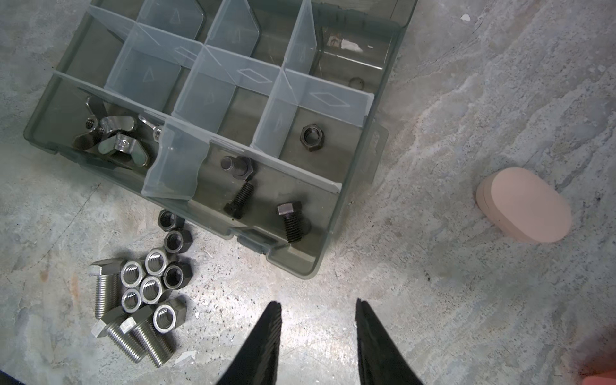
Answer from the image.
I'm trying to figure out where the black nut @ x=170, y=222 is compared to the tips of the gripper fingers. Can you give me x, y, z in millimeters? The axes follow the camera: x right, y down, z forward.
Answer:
[-147, -19, 125]
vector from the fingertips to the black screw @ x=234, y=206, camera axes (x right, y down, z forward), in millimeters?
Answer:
[-74, -35, 106]
